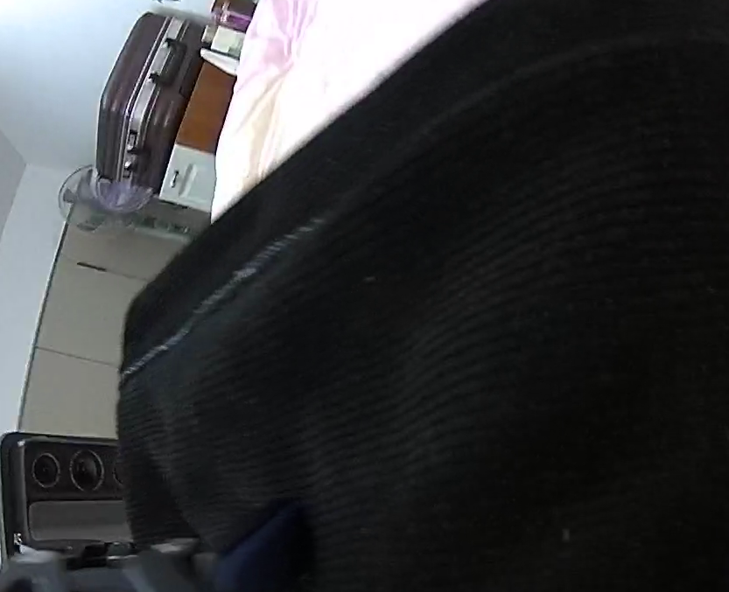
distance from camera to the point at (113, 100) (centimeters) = 194
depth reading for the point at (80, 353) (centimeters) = 317
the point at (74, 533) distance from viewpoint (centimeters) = 33
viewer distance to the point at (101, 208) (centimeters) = 301
